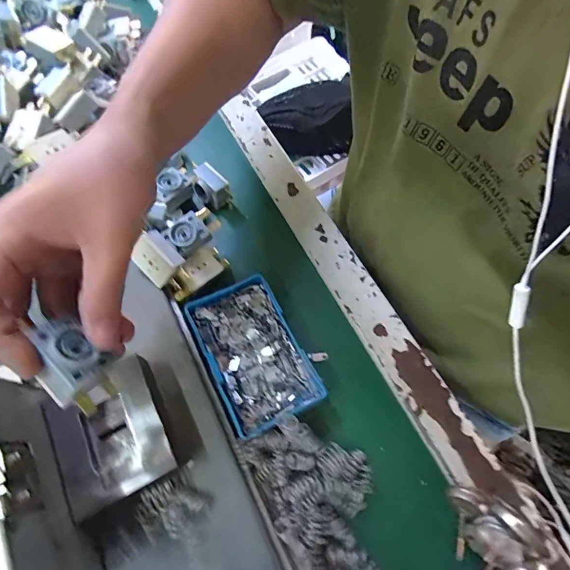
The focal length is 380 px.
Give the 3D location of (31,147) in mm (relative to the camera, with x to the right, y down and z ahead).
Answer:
(-198, -107, 295)

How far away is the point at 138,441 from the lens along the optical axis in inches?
9.55

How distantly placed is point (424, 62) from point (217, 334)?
0.244 metres

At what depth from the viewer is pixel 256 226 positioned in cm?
38.1

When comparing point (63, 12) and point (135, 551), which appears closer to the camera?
point (135, 551)

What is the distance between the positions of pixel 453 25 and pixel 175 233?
0.239 m

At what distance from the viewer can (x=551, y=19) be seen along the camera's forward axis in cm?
17.5

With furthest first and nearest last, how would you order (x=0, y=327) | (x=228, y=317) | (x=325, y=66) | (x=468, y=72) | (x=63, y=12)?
(x=325, y=66) → (x=63, y=12) → (x=228, y=317) → (x=468, y=72) → (x=0, y=327)

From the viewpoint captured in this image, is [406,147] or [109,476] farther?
[406,147]

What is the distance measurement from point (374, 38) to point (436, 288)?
0.204 metres

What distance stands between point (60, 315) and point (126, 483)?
111 millimetres

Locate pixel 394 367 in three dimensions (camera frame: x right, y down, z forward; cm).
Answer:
(9.0, 6.8, 31.4)

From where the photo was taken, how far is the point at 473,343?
32.2cm

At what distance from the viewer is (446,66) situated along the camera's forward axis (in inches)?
9.13

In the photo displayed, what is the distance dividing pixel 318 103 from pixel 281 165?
314mm

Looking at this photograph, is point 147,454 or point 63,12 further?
point 63,12

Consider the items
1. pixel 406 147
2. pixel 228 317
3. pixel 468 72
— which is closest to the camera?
pixel 468 72

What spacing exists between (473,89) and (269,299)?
0.660 ft

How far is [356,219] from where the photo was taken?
0.403m

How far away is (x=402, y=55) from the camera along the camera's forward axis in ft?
0.896

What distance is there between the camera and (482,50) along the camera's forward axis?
0.688 ft

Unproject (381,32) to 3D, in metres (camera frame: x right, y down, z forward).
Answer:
(0.070, -0.184, 0.276)

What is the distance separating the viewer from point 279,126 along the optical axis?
2.064ft
